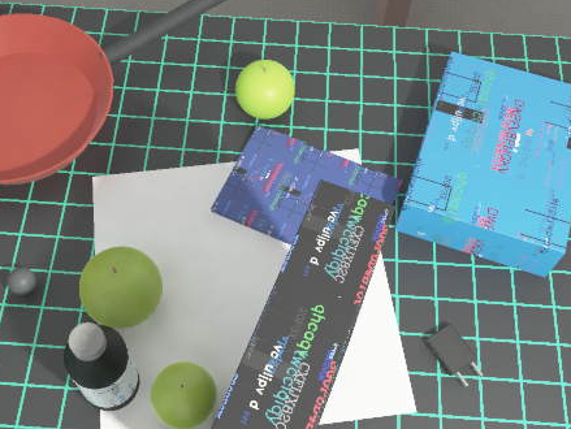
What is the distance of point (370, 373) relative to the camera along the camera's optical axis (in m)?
0.794

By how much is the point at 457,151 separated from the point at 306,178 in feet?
0.553

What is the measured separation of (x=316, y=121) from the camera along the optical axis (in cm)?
93.7

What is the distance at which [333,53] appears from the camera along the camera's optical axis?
98.6cm

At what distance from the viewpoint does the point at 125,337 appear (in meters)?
0.801

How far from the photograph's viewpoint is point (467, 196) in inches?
32.38

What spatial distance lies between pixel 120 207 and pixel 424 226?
337 mm

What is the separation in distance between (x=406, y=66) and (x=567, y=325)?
0.367m

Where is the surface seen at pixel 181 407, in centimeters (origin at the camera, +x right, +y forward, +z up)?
(-9.6, 71.5, -17.8)

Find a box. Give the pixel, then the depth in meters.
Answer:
(295, 354), 0.492 meters

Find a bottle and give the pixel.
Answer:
[102,365]

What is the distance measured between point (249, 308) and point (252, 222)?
0.320 ft

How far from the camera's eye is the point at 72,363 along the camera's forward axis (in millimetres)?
677

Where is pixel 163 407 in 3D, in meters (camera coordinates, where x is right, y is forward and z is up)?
(-0.113, 0.719, -0.179)

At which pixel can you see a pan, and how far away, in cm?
(21,92), 93.6 cm

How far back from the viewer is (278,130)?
92.9 cm

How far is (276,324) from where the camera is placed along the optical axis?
19.70 inches
